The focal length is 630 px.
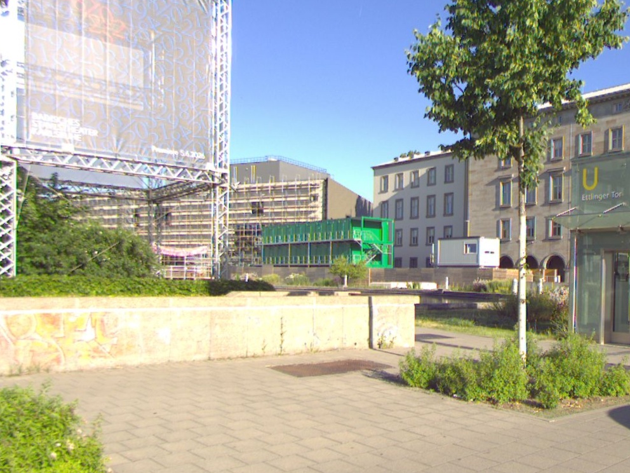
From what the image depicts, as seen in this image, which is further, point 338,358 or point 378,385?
point 338,358

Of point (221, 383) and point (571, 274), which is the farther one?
point (571, 274)

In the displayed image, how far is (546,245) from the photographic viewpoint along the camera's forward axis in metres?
67.0

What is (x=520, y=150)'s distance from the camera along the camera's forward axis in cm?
818

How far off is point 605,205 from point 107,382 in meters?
11.3

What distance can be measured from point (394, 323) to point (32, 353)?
5952mm

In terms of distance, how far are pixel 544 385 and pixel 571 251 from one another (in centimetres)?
839

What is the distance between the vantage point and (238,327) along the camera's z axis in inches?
392

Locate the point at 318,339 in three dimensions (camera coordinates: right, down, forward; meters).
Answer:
(0.07, 1.69, 10.75)

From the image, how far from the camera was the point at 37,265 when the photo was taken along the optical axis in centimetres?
1638

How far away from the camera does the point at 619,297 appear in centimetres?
1423

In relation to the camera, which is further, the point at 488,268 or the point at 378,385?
the point at 488,268

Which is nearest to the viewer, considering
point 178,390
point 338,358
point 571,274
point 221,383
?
point 178,390

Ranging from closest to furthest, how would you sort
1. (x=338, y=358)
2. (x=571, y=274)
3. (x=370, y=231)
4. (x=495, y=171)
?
(x=338, y=358) < (x=571, y=274) < (x=495, y=171) < (x=370, y=231)

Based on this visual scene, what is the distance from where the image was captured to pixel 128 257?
1606 cm

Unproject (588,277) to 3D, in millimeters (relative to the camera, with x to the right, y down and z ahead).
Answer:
(6464, 901, 14177)

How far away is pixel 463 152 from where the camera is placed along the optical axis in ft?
28.0

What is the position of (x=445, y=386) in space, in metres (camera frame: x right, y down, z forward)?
(1.60, 1.77, 7.47)

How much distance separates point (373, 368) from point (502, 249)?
219 feet

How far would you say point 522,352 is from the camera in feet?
25.9

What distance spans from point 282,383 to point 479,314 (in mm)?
12945

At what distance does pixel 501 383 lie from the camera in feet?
22.5

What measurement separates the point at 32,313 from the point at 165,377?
6.14ft
